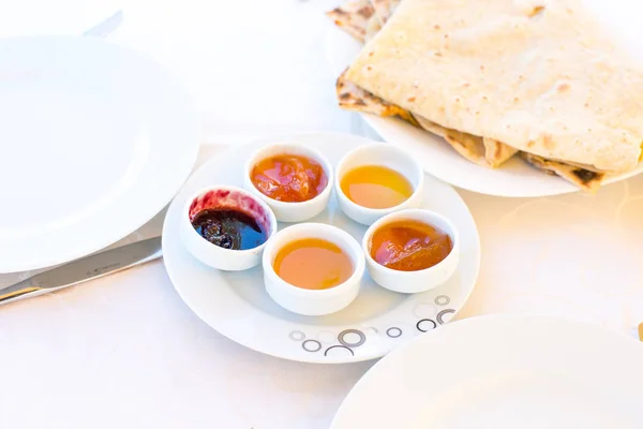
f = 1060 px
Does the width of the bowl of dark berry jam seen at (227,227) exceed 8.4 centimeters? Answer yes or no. No
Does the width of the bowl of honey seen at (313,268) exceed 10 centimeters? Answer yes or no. No
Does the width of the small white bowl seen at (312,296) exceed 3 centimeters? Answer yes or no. Yes
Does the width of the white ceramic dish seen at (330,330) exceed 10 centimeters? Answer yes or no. Yes
